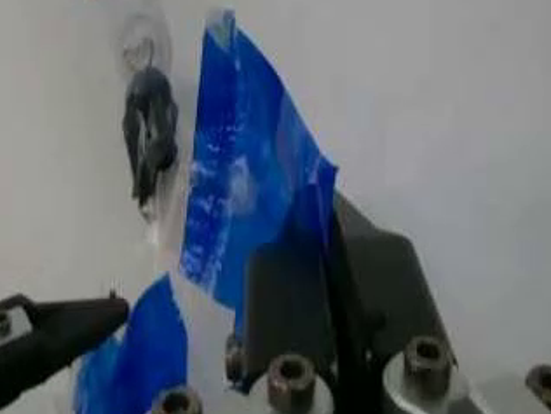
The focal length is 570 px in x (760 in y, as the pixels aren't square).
<question>Tell me how far into the scene the point at [516, 53] sits, measured from the camera. Tell me briefly.</question>
<answer>Close to 303 millimetres.</answer>
<question>How far back from the lens is the point at [70, 170]? Answer in a sentence.</question>
<answer>It's roughly 398 millimetres from the lens.</answer>
<question>Tell me the distance from the viewpoint to the point at [285, 252]. Answer in a sentence.</question>
<answer>I'd estimate 116 millimetres.</answer>
<question>What distance is the point at [23, 2] from the camera at? Tell me briefly.</question>
<answer>About 386 millimetres.</answer>
